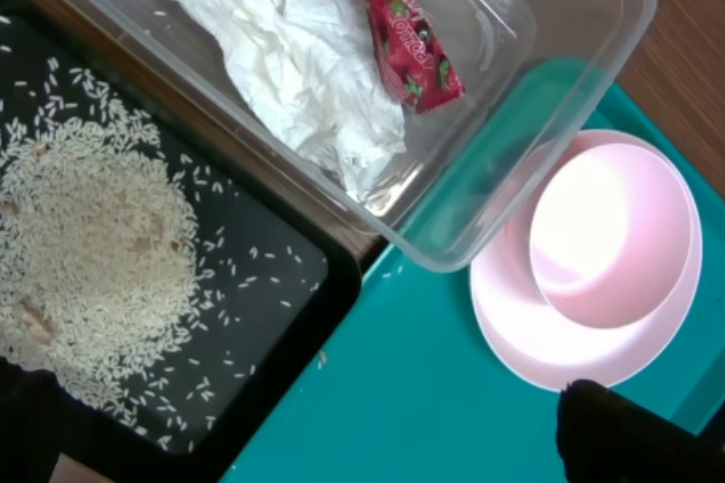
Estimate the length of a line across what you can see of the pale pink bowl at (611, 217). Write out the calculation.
Physical size ~ 12.4 cm
Opposite edges: (610, 144), (610, 327)
Size in the image = 327 - 144 = 183 px
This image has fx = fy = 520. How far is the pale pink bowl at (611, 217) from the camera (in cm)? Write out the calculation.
Depth = focal length * physical size / size in the image = 520 * 12.4 / 183 = 35.2 cm
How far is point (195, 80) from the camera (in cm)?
27.4
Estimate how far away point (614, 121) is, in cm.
37.1
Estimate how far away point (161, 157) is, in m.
0.313
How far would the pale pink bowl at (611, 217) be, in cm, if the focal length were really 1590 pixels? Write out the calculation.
Depth = focal length * physical size / size in the image = 1590 * 12.4 / 183 = 107.7 cm
